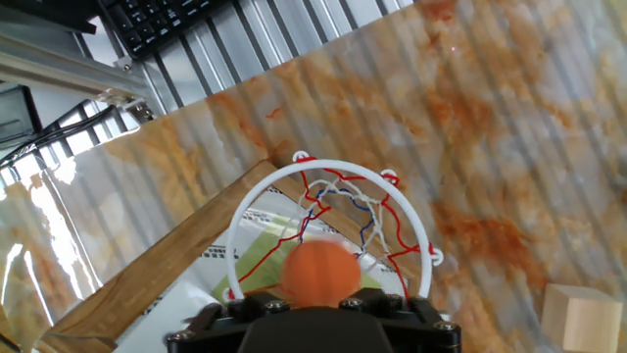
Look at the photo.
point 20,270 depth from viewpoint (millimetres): 598
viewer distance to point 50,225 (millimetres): 591
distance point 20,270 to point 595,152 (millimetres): 758
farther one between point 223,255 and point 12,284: point 12,284
